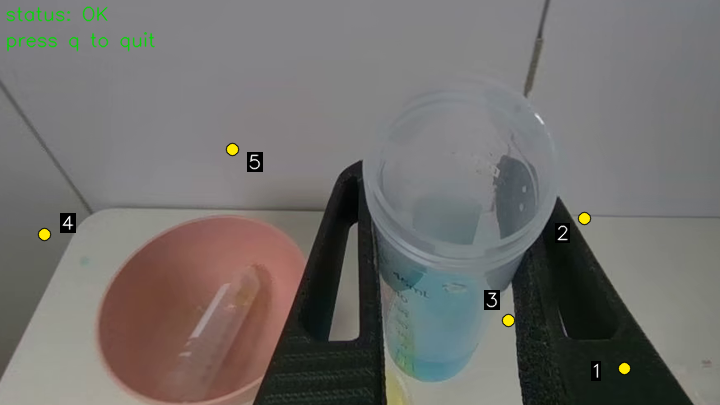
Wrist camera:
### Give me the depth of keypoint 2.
Its depth is about 49.8 centimetres.

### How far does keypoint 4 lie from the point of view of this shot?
I'd say 58.2 centimetres.

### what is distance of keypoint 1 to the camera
It's about 7.0 centimetres away.

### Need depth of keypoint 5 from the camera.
Its depth is about 45.9 centimetres.

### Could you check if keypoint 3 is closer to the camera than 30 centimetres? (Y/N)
N

